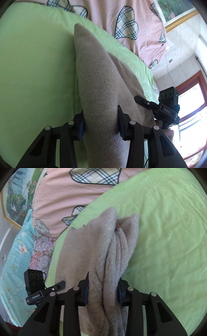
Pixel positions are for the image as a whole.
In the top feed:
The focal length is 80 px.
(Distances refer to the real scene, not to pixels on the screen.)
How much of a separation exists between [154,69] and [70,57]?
56.71 inches

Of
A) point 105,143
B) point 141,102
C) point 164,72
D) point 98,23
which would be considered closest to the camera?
point 105,143

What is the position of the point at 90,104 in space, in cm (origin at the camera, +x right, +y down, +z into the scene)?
(-1.5, 2.4, 9.3)

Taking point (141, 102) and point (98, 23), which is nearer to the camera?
point (141, 102)

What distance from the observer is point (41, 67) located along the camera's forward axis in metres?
0.114

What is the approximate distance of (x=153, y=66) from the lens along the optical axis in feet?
2.331

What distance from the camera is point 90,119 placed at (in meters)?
0.087

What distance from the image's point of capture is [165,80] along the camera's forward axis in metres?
1.574

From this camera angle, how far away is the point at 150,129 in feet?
0.223

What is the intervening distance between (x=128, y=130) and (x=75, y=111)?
0.336ft

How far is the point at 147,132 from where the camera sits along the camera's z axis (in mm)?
65

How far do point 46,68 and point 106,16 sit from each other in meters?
0.328

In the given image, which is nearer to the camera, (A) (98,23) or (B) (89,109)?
(B) (89,109)

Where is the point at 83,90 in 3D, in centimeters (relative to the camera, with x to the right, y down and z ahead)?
(-2.6, 0.9, 10.2)

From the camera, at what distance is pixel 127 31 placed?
37.0 centimetres

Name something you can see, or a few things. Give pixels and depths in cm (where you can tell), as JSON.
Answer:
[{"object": "light green sheet", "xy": [32, 66]}, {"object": "pink quilt", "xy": [103, 14]}, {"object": "beige knitted garment", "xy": [95, 82], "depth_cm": 10.4}]

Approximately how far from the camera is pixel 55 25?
0.163 meters

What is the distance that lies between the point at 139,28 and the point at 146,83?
0.395 metres
